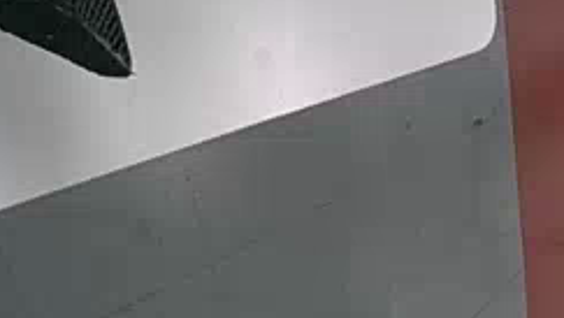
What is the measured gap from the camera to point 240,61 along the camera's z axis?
349 millimetres

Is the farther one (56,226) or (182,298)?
(182,298)

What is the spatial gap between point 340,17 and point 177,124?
16.4 centimetres

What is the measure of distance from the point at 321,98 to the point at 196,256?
0.944 m

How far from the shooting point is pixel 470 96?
6.504 feet

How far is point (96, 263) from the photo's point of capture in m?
1.112

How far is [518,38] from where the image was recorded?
2.205m

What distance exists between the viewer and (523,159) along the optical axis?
2.300 meters

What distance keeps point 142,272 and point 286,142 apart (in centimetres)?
51.3

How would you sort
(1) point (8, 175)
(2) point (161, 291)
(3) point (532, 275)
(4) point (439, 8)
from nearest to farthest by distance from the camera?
(1) point (8, 175)
(4) point (439, 8)
(2) point (161, 291)
(3) point (532, 275)

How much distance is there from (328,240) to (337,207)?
0.105 meters

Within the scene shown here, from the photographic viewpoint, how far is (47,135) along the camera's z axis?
0.279 metres

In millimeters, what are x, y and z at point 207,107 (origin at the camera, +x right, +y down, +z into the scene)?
(-47, -32, 335)

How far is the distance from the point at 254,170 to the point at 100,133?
1.062 m

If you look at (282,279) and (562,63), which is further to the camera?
(562,63)

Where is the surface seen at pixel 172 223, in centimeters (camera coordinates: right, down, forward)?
(-25.6, 15.6, 122.0)

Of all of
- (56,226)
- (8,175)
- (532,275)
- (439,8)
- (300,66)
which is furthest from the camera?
(532,275)

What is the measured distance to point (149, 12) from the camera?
1.016ft

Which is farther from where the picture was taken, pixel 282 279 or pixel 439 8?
pixel 282 279

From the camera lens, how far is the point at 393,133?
1.697 meters

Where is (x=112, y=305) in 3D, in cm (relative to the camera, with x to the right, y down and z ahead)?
(-37.5, 32.7, 113.8)

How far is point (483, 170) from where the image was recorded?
207.8 cm

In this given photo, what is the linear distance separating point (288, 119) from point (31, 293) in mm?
749
